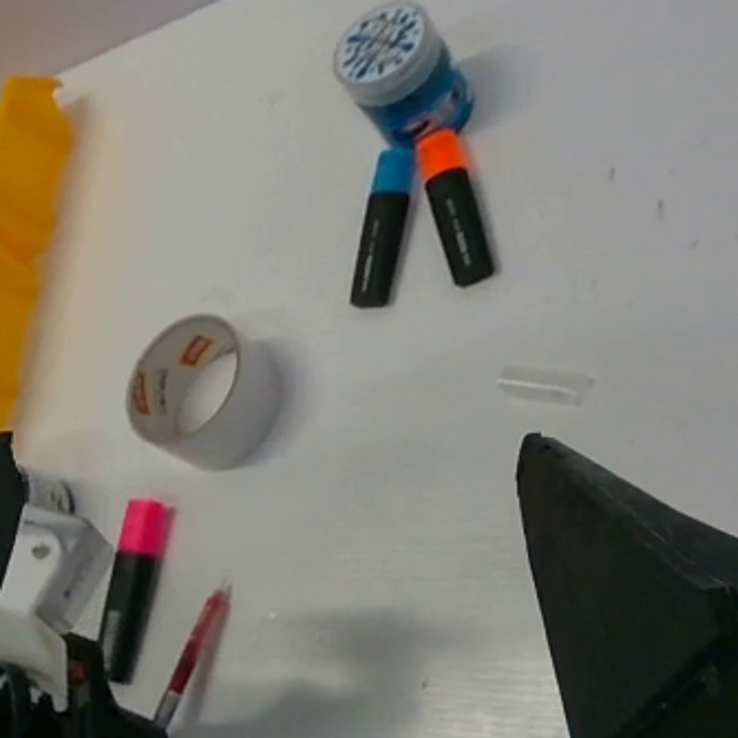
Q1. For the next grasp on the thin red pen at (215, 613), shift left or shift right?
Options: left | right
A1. left

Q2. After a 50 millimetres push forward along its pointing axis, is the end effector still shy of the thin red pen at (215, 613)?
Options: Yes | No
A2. Yes

